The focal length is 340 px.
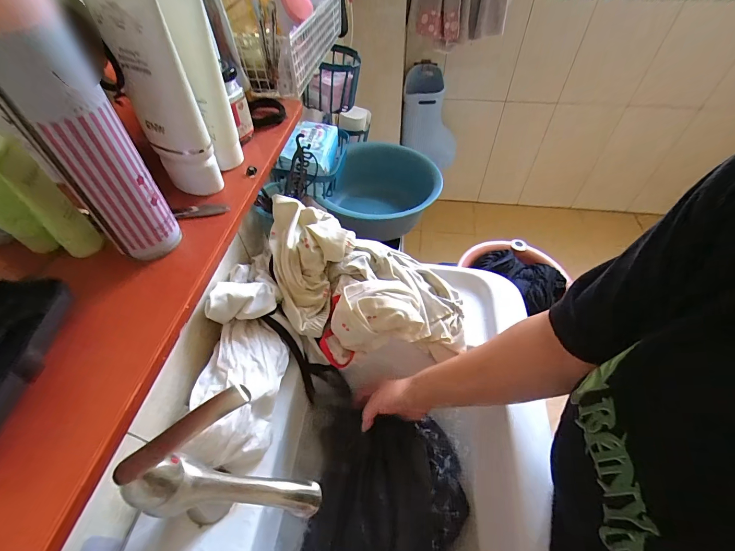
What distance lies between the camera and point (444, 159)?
1685 millimetres

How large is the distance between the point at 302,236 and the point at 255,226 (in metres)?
0.169

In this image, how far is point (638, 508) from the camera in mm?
210

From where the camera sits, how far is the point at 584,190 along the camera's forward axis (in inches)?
70.42

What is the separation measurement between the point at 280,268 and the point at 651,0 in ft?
5.003

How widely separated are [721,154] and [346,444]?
6.859 ft

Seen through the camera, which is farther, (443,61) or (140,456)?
(443,61)

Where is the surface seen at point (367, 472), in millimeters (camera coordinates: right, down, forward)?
(0, 280, 479)

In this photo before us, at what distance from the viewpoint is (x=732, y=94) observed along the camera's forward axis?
4.446ft

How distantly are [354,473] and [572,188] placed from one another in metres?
1.878

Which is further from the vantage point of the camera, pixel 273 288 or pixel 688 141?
pixel 688 141

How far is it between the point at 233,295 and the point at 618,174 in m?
1.978

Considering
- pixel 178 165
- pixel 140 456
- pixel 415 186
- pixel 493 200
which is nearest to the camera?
pixel 140 456

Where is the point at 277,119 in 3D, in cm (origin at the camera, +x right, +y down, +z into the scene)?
(-10.6, -18.3, 39.7)

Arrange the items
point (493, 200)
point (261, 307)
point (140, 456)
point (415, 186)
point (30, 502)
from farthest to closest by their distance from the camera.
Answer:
point (493, 200), point (415, 186), point (261, 307), point (140, 456), point (30, 502)

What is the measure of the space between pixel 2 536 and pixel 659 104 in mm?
2060

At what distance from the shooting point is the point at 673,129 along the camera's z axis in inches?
58.60

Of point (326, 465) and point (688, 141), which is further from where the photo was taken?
point (688, 141)

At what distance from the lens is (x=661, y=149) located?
1562 millimetres

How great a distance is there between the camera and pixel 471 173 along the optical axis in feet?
5.913

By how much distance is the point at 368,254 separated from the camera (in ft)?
1.710

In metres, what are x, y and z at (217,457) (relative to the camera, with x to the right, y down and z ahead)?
(-0.175, 0.214, 0.396)

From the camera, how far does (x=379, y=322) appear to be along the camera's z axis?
1.517 feet
